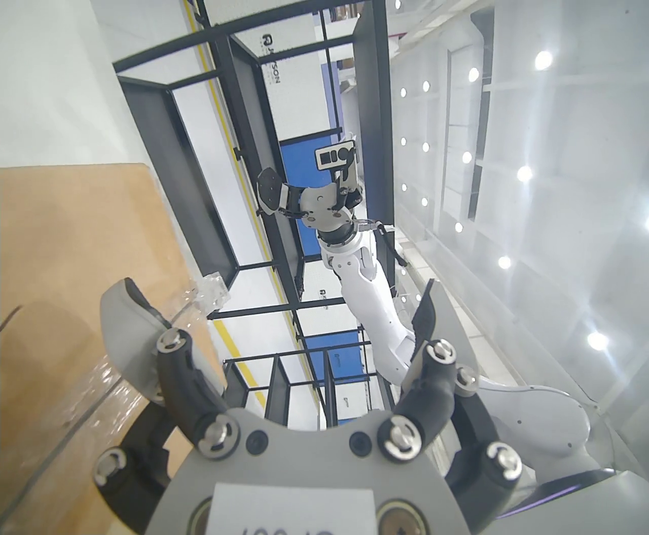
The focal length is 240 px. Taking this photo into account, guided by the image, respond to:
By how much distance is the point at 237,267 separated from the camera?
122.4 centimetres

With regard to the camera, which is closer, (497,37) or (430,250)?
(497,37)

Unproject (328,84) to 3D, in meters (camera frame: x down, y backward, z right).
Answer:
(-1.806, -2.280, 0.173)

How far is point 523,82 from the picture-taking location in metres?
3.107

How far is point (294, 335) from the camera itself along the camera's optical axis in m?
3.829

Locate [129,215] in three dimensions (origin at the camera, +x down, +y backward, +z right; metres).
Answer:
(-0.040, -0.166, -0.127)

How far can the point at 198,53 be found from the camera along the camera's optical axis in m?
2.018

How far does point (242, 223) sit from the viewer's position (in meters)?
2.622

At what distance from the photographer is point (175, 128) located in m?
0.865

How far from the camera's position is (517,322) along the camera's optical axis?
417.1cm

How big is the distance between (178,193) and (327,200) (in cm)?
74.3

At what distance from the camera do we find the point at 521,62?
304.1 centimetres

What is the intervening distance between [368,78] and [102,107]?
0.573m

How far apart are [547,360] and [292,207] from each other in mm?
5354

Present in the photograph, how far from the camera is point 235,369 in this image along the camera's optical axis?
5.753ft

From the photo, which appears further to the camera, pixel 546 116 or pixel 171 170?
pixel 546 116

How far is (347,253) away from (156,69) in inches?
76.57

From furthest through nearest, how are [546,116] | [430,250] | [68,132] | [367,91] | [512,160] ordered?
1. [430,250]
2. [512,160]
3. [546,116]
4. [367,91]
5. [68,132]

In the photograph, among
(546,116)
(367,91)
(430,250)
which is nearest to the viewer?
(367,91)

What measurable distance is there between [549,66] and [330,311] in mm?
4393

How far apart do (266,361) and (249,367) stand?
0.374 m

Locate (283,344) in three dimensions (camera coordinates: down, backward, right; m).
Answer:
(0.949, -3.183, -0.357)
